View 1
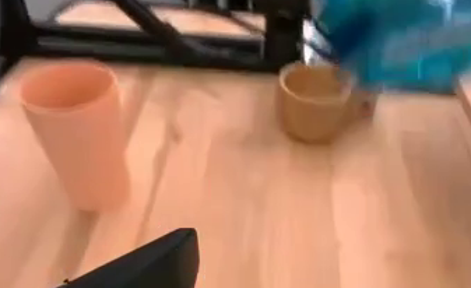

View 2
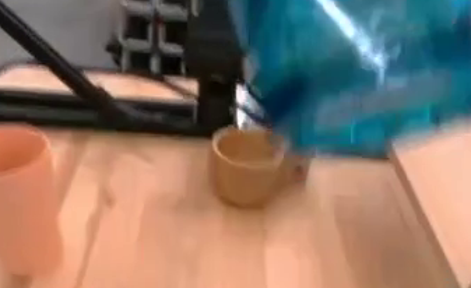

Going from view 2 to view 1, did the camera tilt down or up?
down
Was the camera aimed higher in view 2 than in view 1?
yes
